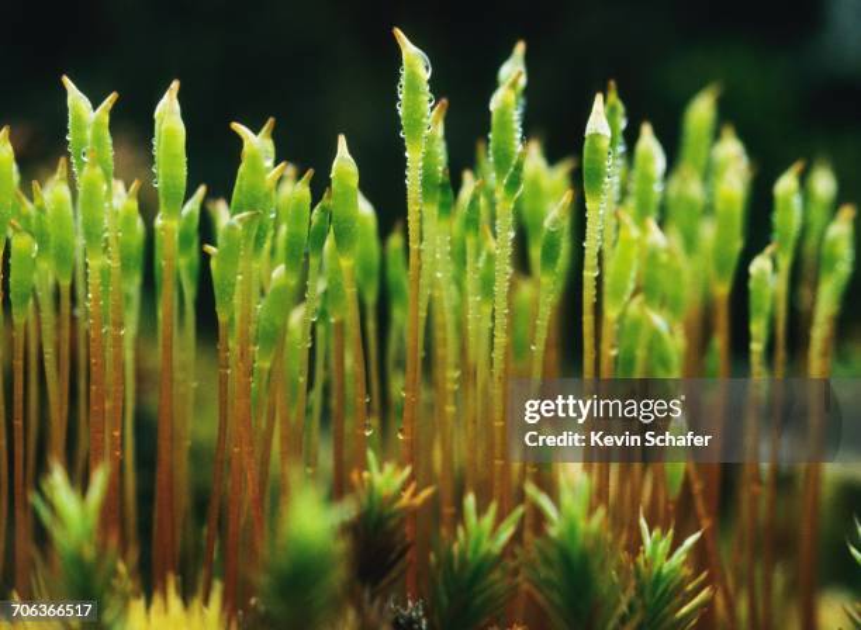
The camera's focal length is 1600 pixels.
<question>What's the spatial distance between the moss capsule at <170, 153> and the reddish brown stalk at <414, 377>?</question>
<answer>1.5 centimeters.</answer>
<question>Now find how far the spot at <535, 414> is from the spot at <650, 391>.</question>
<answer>0.6 centimeters.</answer>
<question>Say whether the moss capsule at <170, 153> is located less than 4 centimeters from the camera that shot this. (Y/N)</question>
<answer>N.</answer>
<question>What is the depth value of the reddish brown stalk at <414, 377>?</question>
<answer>7.6 centimeters.</answer>
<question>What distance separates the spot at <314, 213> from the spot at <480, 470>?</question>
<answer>1.6 centimeters.</answer>
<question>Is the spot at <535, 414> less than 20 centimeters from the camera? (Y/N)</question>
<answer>Y.</answer>
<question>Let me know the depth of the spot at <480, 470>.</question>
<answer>8.0 centimeters.</answer>
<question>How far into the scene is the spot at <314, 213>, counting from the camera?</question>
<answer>7.6 centimeters.</answer>
